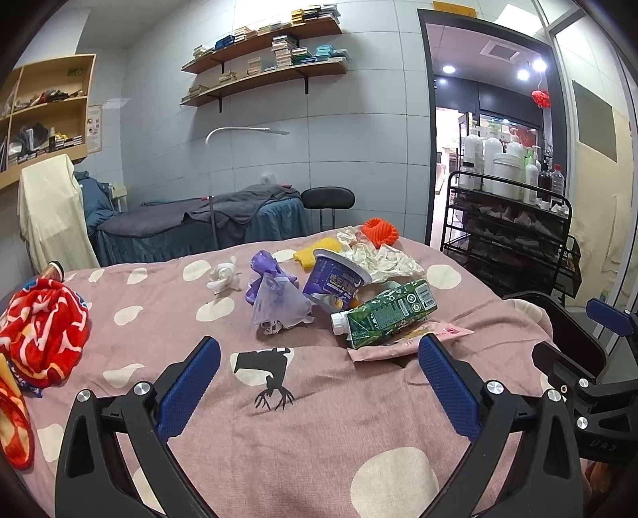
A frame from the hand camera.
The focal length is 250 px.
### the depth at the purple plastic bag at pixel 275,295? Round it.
~0.26 metres

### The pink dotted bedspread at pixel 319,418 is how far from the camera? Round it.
~0.18 metres

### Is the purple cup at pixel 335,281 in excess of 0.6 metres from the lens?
no

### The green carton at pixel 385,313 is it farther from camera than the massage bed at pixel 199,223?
no

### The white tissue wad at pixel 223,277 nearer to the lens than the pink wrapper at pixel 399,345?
no

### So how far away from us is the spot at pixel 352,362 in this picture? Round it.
~0.23 metres

